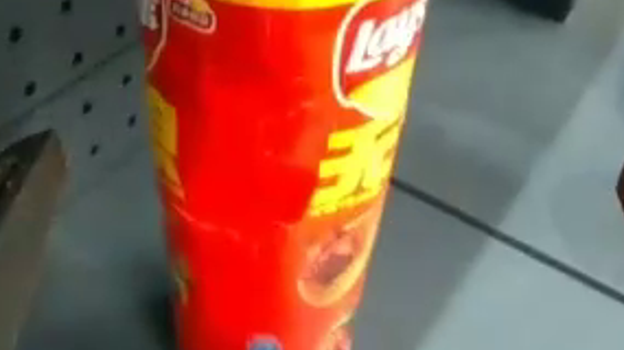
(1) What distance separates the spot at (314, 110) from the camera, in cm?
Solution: Close to 16.4 centimetres.
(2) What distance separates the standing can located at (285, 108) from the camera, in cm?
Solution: I'd estimate 16.2 centimetres.
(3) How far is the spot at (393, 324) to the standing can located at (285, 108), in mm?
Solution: Approximately 148 millimetres.
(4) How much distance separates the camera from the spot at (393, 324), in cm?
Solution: Its depth is about 28.5 centimetres.
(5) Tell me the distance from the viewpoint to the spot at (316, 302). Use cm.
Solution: Estimated at 21.9 centimetres.
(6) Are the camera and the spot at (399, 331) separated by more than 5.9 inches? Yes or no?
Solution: Yes.
